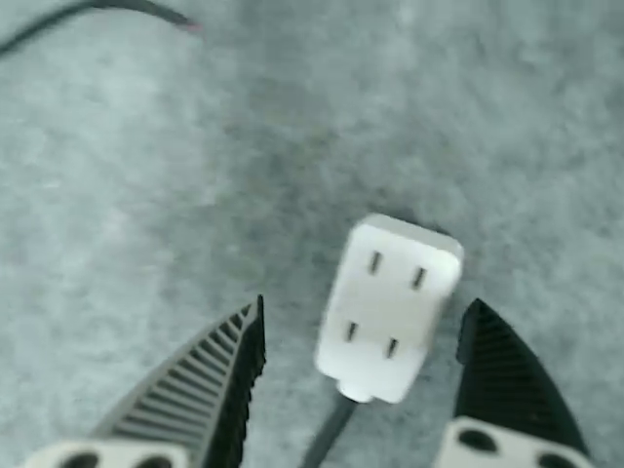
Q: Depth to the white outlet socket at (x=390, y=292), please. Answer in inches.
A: I'd say 4.8in.
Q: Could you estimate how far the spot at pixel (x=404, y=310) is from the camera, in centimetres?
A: It's roughly 12.3cm from the lens.
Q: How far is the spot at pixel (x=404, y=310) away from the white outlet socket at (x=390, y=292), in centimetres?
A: Somewhere around 0.6cm.
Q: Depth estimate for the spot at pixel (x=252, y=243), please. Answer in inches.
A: About 5.3in.
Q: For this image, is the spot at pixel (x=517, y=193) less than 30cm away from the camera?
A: Yes
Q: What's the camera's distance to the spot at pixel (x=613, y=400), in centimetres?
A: 12.4cm or so.
